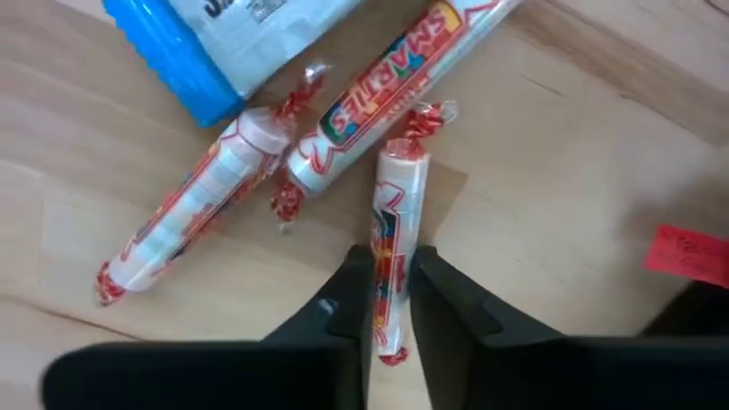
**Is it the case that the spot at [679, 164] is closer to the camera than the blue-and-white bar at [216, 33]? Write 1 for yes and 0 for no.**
0

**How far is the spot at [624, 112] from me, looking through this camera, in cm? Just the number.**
8.4

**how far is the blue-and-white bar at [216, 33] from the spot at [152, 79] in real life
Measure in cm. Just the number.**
2.6

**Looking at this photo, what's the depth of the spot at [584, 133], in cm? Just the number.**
8.6

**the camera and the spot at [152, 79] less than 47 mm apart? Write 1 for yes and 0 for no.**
0

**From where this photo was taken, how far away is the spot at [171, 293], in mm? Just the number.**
100

